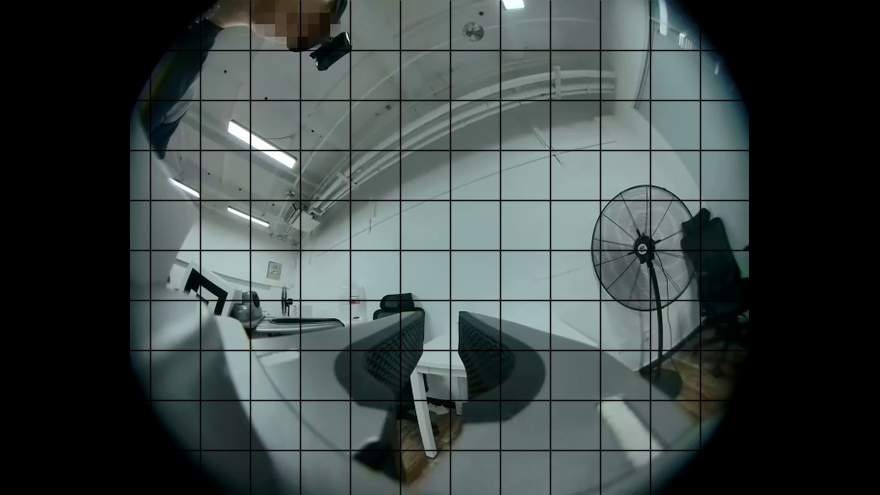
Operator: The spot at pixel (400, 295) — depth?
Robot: Approx. 1.38m.
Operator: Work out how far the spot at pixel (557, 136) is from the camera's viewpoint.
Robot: Approx. 1.10m.
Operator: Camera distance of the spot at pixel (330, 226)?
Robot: Approx. 2.88m.
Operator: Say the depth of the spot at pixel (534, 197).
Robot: Approx. 1.10m.
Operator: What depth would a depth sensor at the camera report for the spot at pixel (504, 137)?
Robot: Approx. 1.42m.
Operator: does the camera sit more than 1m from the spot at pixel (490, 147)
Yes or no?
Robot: Yes.
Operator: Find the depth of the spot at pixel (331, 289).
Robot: Approx. 2.14m.
